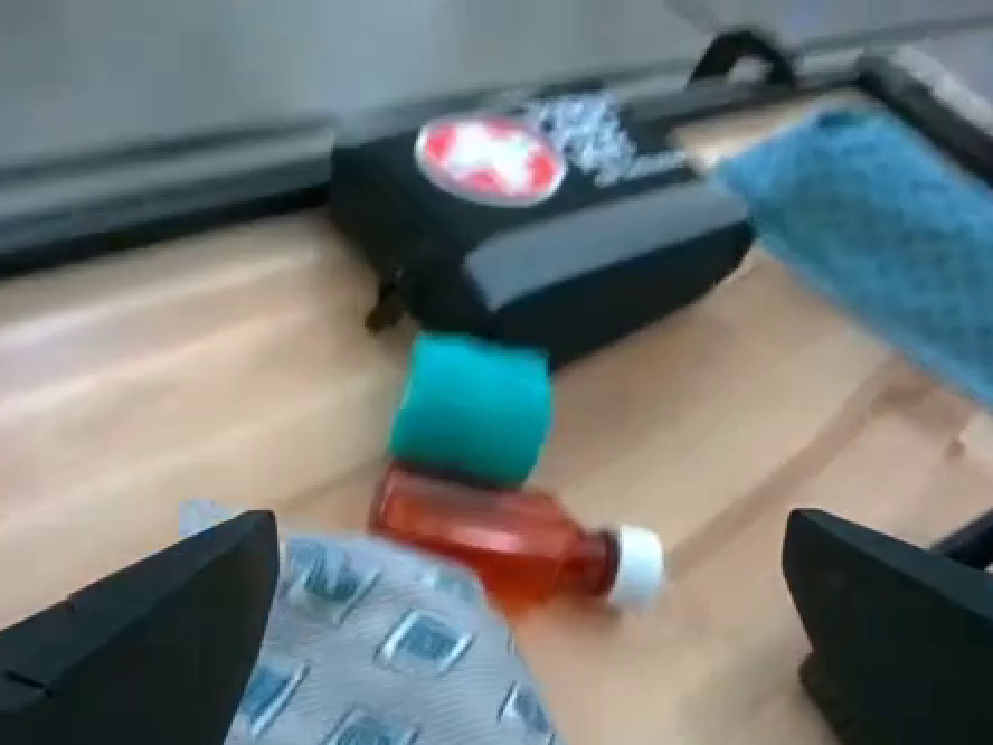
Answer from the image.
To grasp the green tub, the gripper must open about 5 cm.
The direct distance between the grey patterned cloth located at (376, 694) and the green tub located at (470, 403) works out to 11 cm.
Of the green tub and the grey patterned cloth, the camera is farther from the green tub.
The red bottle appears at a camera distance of 25 cm.
